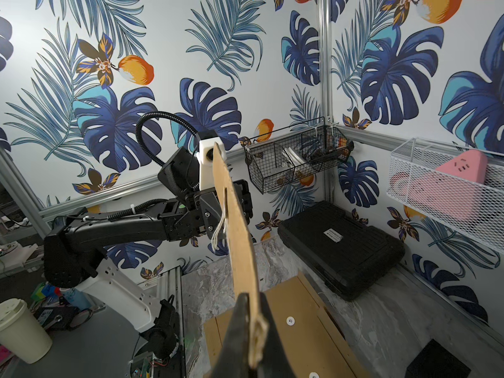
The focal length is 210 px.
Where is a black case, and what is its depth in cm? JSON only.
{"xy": [349, 263], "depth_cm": 66.8}
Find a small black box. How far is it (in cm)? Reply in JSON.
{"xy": [436, 363], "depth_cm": 45.5}
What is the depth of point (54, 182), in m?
0.62
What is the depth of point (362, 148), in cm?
76.6
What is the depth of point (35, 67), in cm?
52.8
